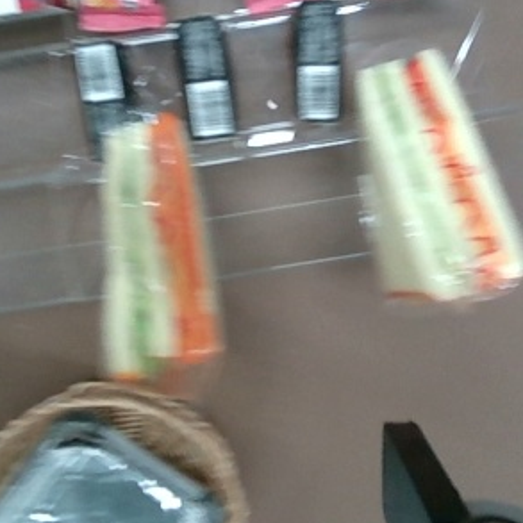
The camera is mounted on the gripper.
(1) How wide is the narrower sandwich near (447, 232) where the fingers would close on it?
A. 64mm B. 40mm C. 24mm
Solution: A.
